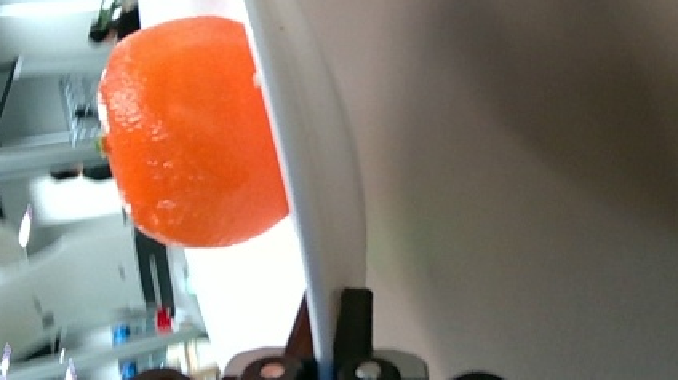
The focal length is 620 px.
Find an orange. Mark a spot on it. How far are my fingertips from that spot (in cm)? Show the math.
Where the fingertips would meet: pixel (340, 326), depth ≈ 16.4 cm
Orange: pixel (183, 114), depth ≈ 16.7 cm
Forward = object depth - fingertip depth = 16.7 - 16.4 = 0.3 cm
Right of the fingertips ≈ -4.3 cm
Down from the fingertips ≈ -5.6 cm
Distance = sqrt(forward^2 + right^2 + down^2) = sqrt(0.3^2 + (-4.3)^2 + (-5.6)^2) = 7.1 cm
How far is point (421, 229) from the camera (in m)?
0.29
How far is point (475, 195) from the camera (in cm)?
24.1
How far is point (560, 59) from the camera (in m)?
0.18
